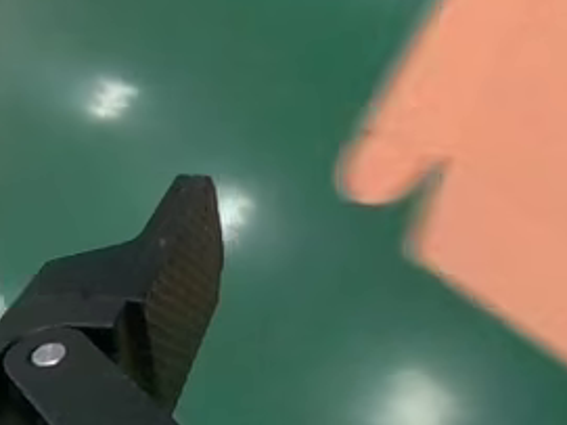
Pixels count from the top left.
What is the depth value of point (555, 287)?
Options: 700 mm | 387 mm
387 mm

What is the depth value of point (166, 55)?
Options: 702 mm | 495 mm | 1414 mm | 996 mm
702 mm

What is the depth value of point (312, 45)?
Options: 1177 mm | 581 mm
581 mm

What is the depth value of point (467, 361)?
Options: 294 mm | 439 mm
439 mm

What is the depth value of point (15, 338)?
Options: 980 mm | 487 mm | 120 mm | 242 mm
120 mm

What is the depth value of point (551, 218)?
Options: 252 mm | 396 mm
396 mm

